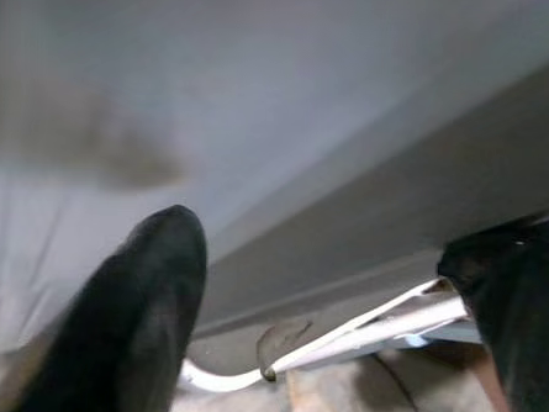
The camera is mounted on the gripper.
(1) If I'm looking through this camera, how far away is the spot at <165, 395>?
Solution: 79 millimetres or so.
(2) Now find how far the spot at <195, 299> is from the spot at <439, 244>.
Solution: I get 49 millimetres.
(3) What's the camera depth reading for the spot at <195, 299>?
Solution: 88 millimetres from the camera.
(4) I'm wondering how far the spot at <524, 204> is from the spot at <88, 286>.
Solution: Roughly 72 millimetres in a straight line.
